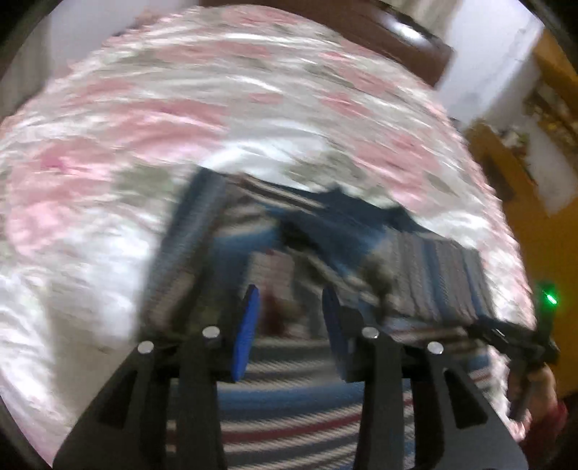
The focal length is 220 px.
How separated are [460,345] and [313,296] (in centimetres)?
26.6

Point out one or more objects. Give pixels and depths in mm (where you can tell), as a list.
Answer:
- dark wooden headboard (360, 25)
- sweater (434, 268): 304 mm

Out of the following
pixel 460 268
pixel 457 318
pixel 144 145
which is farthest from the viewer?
pixel 460 268

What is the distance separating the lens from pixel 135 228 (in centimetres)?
17.8

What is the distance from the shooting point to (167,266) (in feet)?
0.563

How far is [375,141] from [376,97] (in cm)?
34.0

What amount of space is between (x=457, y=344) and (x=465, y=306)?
75mm

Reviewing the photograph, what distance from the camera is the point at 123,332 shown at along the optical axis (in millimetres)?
131

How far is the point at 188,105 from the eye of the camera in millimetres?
295

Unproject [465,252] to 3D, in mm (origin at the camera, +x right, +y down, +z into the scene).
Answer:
(351, 28, 344)

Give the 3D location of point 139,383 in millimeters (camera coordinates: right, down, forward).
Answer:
(-47, 46, 46)

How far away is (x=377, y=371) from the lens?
0.185 feet

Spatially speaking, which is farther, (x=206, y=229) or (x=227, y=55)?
(x=227, y=55)

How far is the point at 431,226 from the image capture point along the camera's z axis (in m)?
0.368

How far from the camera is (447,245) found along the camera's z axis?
1.122 ft

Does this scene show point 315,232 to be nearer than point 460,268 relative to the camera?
Yes

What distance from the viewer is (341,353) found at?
74mm

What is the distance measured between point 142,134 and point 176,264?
0.678ft
